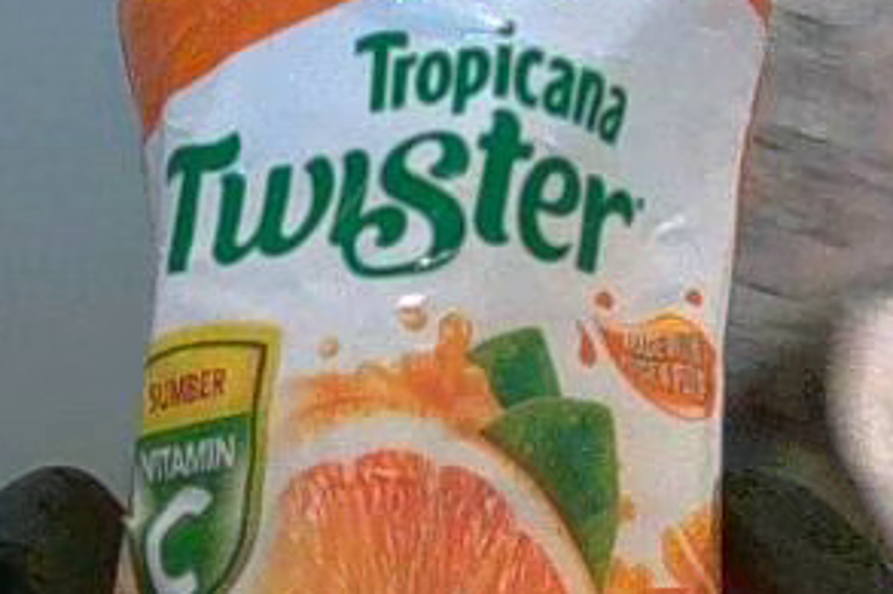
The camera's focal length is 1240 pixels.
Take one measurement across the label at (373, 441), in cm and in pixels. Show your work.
Physical span ~ 3.9 cm
Endpoints: (139, 440), (721, 443)
Apparent span = sqrt((721 - 139)**2 + (443 - 440)**2) = 582 px
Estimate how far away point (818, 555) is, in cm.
8.1
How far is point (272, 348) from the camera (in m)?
0.08
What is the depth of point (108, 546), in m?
0.09
